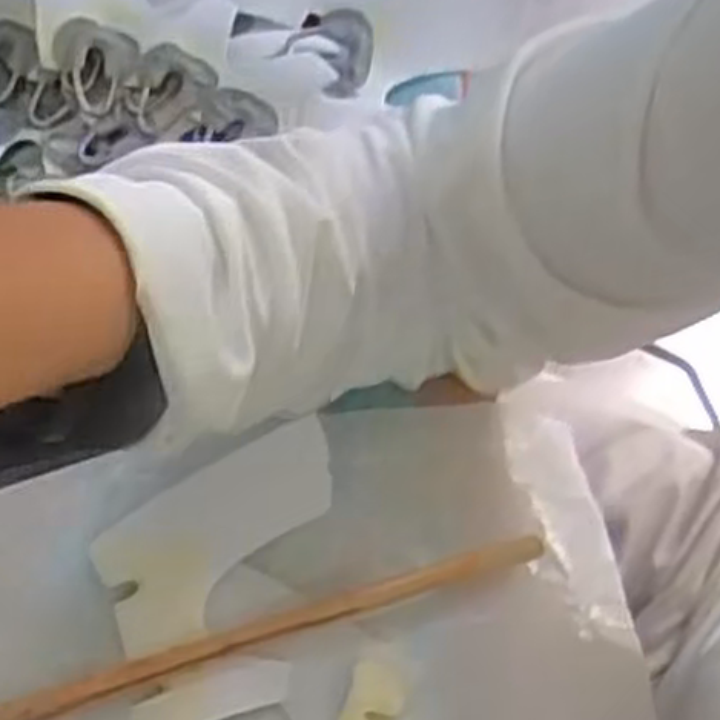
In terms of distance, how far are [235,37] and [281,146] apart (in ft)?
0.632

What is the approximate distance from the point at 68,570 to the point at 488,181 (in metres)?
0.203

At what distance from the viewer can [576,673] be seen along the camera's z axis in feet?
1.317

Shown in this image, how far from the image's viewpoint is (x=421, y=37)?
550mm

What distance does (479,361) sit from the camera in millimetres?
417

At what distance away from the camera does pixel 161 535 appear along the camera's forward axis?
0.414m

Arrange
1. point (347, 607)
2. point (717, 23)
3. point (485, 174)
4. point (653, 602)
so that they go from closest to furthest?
1. point (717, 23)
2. point (485, 174)
3. point (347, 607)
4. point (653, 602)

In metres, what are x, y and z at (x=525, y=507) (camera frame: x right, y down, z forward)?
(0.061, 0.055, 0.434)

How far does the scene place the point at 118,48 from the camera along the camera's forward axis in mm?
509

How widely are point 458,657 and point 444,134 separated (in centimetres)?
17.6

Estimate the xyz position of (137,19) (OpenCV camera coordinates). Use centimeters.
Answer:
(-9.7, -14.6, 51.0)

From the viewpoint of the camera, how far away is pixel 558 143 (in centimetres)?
35.4

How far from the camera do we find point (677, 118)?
1.080 feet

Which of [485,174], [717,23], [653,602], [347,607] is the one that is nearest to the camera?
[717,23]

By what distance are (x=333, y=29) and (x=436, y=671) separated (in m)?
0.294

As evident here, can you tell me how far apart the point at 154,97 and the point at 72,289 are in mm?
258

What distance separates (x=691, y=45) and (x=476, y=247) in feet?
0.275

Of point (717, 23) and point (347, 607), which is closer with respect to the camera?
point (717, 23)

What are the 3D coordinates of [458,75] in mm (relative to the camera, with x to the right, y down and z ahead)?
(43, -128, 552)

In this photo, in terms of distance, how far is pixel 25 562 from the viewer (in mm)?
415

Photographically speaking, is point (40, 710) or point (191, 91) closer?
point (40, 710)

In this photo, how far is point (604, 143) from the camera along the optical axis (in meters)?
0.344
